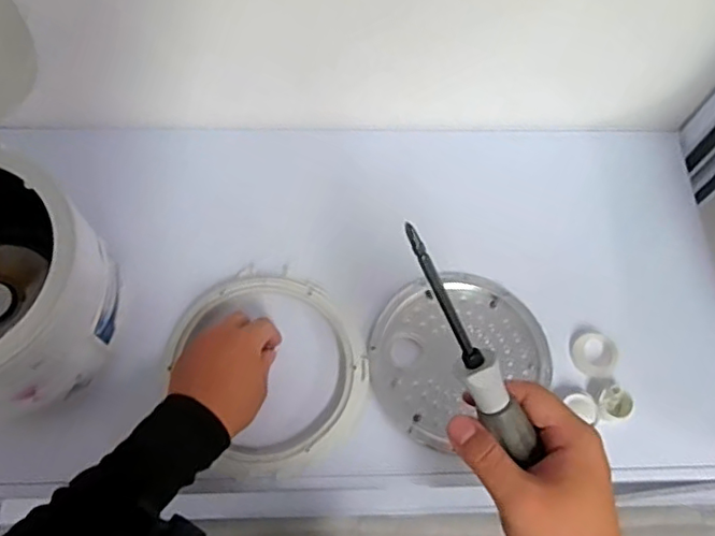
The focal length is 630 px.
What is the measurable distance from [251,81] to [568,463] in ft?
1.783

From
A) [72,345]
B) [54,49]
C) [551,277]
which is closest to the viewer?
[72,345]

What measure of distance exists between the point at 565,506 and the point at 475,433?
0.204 feet

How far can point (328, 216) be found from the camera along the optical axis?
77.5 cm

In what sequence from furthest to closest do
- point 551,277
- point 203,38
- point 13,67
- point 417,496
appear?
point 417,496
point 551,277
point 203,38
point 13,67

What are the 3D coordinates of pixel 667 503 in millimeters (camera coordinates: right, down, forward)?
(707, 538, 1448)

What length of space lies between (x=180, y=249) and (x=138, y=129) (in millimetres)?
141

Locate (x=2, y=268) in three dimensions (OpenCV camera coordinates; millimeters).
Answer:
(-326, 0, 582)

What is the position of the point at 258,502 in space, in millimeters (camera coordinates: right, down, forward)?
(-226, 536, 1450)

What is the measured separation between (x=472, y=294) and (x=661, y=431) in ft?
0.872

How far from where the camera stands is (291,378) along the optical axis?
2.083 feet

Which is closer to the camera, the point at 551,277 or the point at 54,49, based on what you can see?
the point at 54,49

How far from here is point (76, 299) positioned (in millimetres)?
501

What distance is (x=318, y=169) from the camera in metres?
0.771

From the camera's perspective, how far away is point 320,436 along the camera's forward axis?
603 mm

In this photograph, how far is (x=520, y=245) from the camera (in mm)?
788

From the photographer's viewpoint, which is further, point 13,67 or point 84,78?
point 84,78

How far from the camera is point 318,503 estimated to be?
1.437 meters

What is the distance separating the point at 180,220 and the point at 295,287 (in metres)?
0.176

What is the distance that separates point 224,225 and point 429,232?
25.3 centimetres

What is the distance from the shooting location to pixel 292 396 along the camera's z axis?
2.066 ft

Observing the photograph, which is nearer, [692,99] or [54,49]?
[54,49]

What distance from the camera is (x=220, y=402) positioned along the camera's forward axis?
1.748 ft
